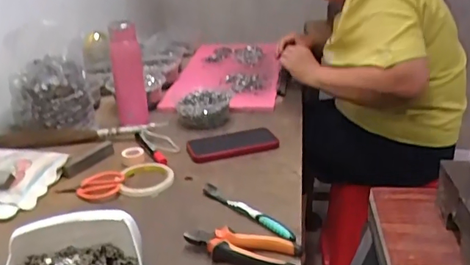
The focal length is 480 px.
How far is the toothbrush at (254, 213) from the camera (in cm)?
69.9
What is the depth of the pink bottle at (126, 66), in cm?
101.4
